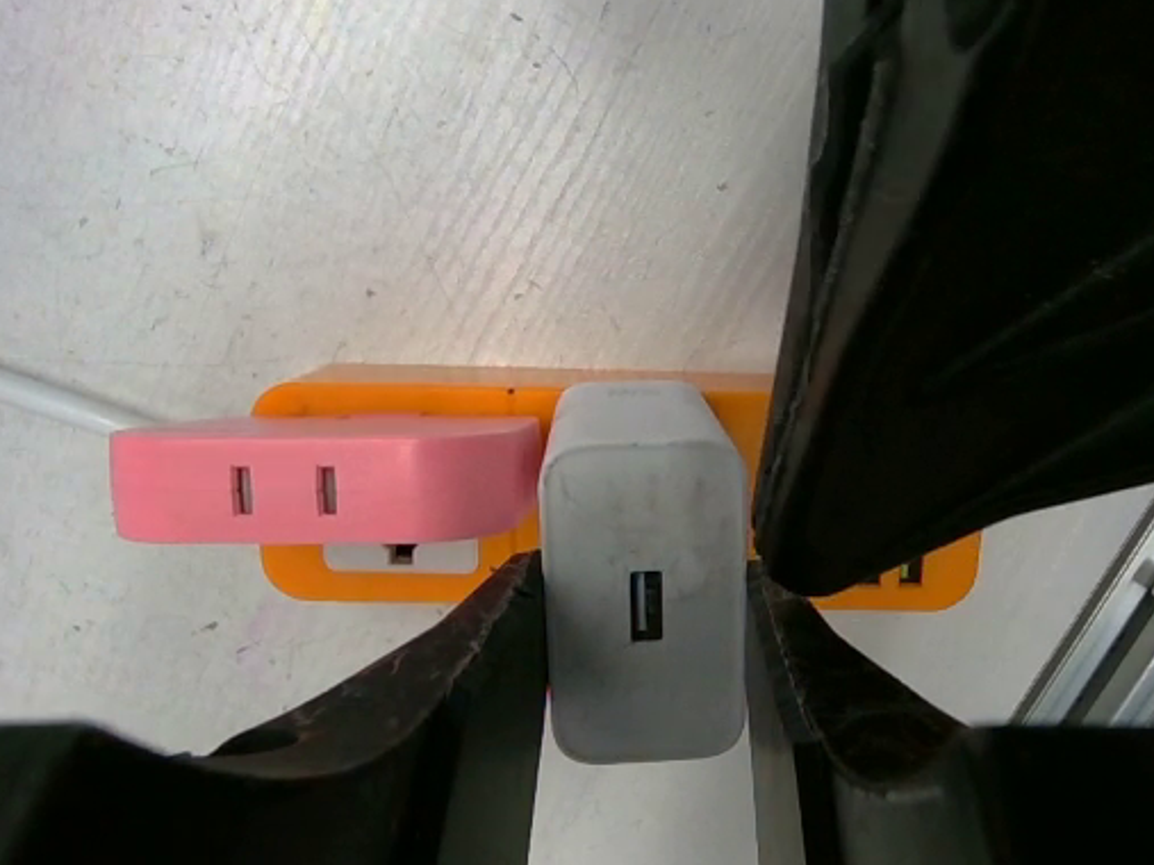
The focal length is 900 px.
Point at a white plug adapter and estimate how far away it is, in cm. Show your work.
Location: (643, 474)
Opposite edges: (545, 574), (745, 567)
Apparent span = sqrt((745 - 545)**2 + (574 - 567)**2) = 200 px
Actual span ~ 3.1 cm
Depth = focal length * actual span / apparent span = 900 * 3.1 / 200 = 13.9 cm
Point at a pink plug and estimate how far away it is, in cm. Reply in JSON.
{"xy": [394, 479], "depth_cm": 13.3}
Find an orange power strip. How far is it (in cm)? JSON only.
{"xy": [932, 581], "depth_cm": 20.1}
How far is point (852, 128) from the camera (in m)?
0.086
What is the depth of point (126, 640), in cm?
23.1
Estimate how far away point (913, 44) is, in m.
0.070
